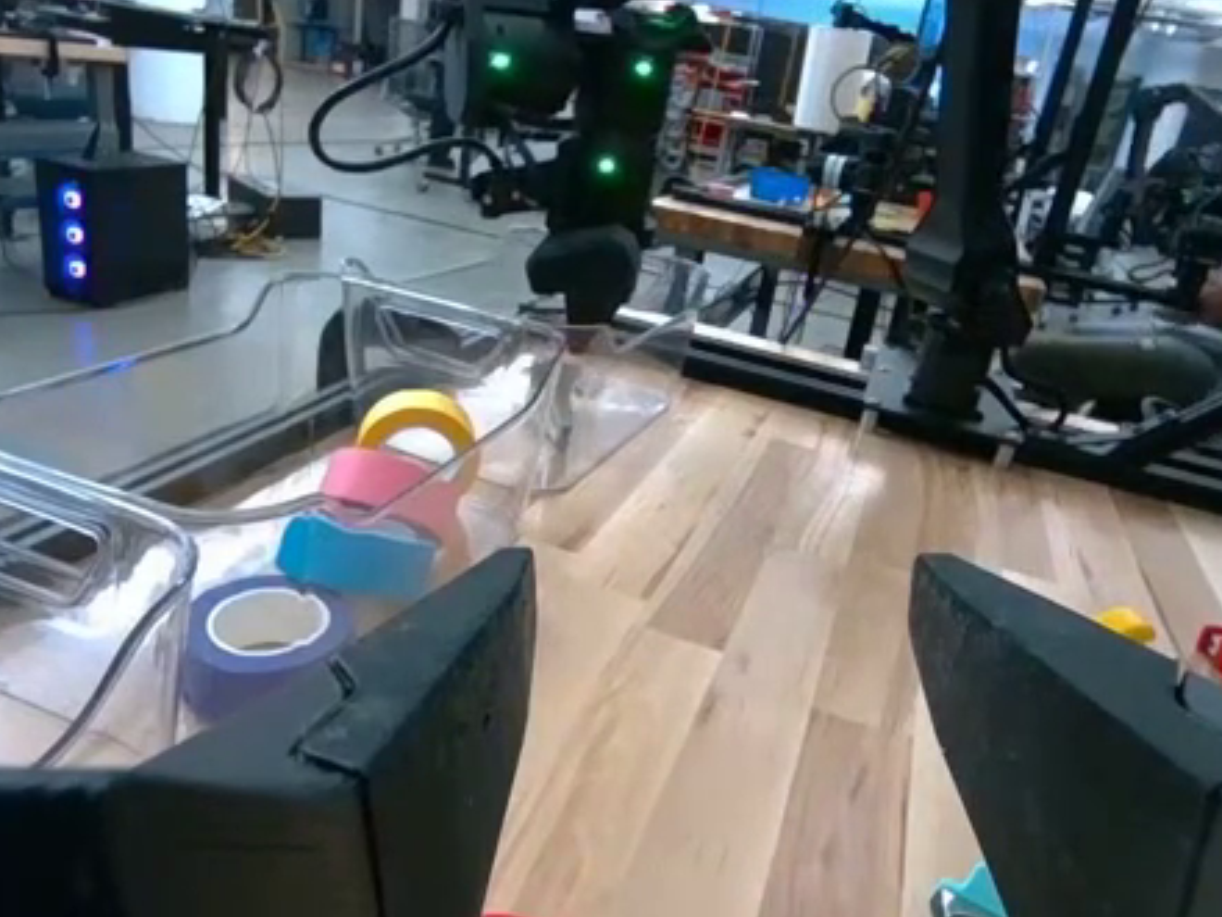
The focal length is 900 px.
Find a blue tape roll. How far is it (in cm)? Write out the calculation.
Pixel: (354, 559)
Edges: (282, 547), (431, 564)
Size in the image = sqrt((431 - 282)^2 + (564 - 547)^2) = 150 px
Real size ≈ 6.1 cm
Distance from the camera = focal length * real size / size in the image = 900 * 6.1 / 150 = 36.6 cm
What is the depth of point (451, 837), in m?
0.07
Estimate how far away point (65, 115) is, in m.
3.58
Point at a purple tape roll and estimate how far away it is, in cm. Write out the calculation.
Pixel: (268, 629)
Edges: (185, 670), (327, 594)
Size in the image = sqrt((327 - 185)^2 + (670 - 594)^2) = 161 px
Real size ≈ 5.6 cm
Distance from the camera = focal length * real size / size in the image = 900 * 5.6 / 161 = 31.3 cm
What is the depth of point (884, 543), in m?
0.55
